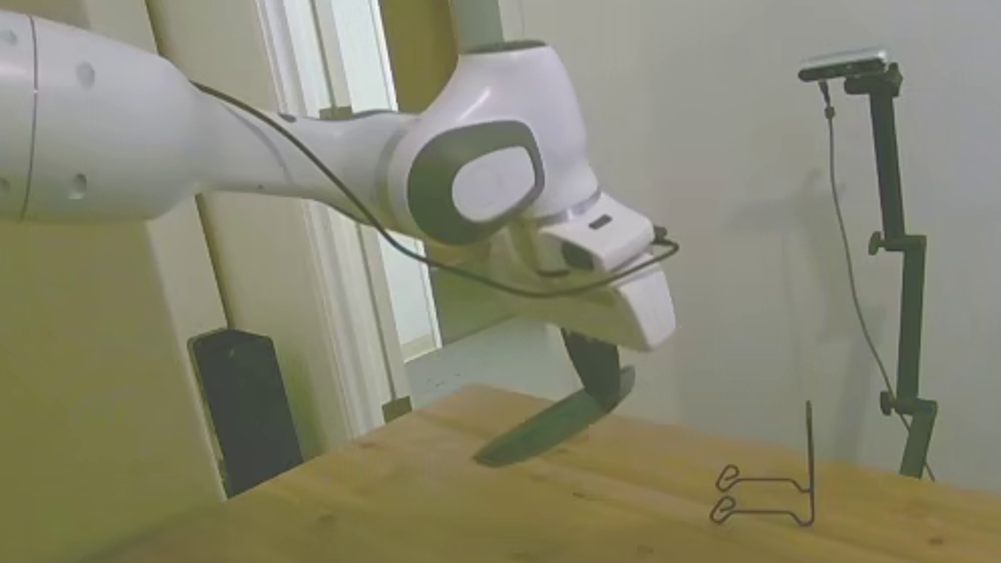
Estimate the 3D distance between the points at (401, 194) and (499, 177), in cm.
7.0
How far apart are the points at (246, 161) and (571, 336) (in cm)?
31.3
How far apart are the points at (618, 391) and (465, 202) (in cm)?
27.9
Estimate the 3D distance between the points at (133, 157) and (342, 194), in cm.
21.3
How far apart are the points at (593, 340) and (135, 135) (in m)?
0.398
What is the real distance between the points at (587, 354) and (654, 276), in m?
0.127
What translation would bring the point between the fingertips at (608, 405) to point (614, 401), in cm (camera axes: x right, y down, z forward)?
0.6, -0.5, -1.0
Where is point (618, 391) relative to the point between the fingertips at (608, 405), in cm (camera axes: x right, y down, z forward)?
0.9, -1.5, -1.1
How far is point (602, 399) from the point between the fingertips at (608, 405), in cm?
2.1
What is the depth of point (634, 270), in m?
0.626
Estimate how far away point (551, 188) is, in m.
0.619
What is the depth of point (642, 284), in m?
0.625
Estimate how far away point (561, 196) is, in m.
0.625
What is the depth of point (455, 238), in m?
0.566
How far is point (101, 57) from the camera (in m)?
0.411
